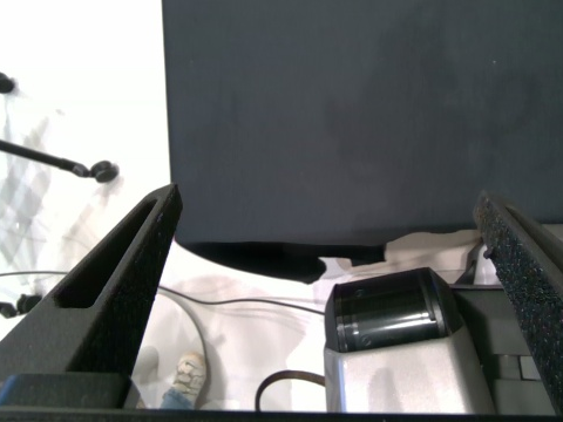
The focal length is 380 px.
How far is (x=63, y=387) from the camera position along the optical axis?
6.4 cm

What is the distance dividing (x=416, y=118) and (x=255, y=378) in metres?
1.110

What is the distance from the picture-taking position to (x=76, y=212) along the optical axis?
1557mm

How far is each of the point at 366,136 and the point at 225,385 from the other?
115.3 cm

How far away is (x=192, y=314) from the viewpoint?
133.9cm

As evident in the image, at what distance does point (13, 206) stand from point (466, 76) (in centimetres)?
192.0

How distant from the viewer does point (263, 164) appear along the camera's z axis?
16.17 inches

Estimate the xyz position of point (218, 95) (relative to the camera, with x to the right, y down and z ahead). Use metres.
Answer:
(-0.070, -0.131, 0.433)

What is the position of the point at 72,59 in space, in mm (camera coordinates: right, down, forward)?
(-855, -622, 1581)

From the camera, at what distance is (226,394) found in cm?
127.7

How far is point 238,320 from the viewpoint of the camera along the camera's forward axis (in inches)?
49.99

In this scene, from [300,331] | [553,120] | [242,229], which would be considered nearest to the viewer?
[553,120]

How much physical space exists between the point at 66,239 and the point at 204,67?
141.0 cm

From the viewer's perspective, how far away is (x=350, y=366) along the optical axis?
23.5cm

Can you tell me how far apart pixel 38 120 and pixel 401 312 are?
6.095 feet

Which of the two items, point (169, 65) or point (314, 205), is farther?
point (169, 65)

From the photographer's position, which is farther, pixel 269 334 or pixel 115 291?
pixel 269 334

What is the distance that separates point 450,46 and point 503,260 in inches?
12.00

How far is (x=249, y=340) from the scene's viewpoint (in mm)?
1251

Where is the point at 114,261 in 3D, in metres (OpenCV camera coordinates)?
(-0.040, 0.012, 0.093)

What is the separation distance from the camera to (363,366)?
0.232 m

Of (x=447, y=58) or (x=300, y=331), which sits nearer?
(x=447, y=58)

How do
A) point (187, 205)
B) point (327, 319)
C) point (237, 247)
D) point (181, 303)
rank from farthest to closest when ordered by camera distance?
point (181, 303) > point (237, 247) > point (187, 205) > point (327, 319)
